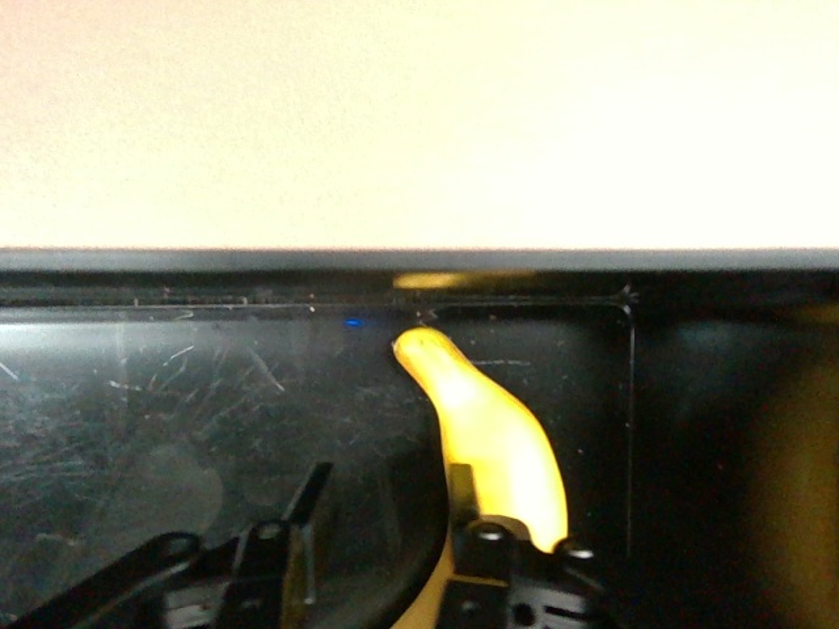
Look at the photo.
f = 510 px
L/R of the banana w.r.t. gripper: right
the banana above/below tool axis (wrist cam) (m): 0.03 up
